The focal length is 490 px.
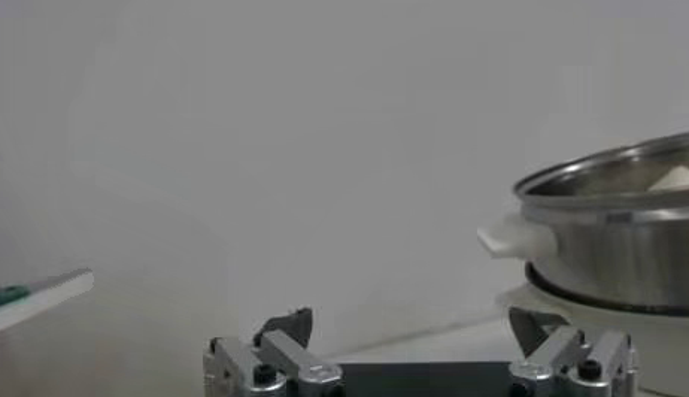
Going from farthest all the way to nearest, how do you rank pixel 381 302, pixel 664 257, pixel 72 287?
pixel 381 302, pixel 72 287, pixel 664 257

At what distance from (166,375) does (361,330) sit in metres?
0.297

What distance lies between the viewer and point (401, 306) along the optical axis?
704mm

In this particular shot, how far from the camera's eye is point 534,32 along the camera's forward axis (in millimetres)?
641

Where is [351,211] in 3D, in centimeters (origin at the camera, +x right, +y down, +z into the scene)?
(1.1, 1.8, 69.0)

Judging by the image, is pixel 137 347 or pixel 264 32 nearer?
pixel 264 32

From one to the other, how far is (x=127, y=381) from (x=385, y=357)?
0.390 m

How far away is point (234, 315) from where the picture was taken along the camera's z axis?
2.371 ft

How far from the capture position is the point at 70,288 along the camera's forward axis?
1.908 feet

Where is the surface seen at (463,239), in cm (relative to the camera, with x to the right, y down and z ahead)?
(16.9, 5.8, 68.4)

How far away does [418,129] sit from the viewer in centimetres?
66.9

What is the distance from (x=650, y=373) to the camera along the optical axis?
28.1cm

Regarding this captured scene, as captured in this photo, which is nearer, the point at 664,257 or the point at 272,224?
the point at 664,257

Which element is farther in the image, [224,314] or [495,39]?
[224,314]

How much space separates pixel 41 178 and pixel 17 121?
0.269 ft

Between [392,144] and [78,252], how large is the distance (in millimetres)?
473

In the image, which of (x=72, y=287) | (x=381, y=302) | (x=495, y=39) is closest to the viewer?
(x=72, y=287)

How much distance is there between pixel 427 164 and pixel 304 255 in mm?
215

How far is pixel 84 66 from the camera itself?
27.25 inches

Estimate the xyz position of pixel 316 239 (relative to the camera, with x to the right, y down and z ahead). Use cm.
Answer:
(-3.7, 5.8, 69.9)

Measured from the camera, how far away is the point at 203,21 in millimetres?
672

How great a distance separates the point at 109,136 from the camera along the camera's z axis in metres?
0.702

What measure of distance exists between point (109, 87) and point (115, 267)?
25.2 centimetres
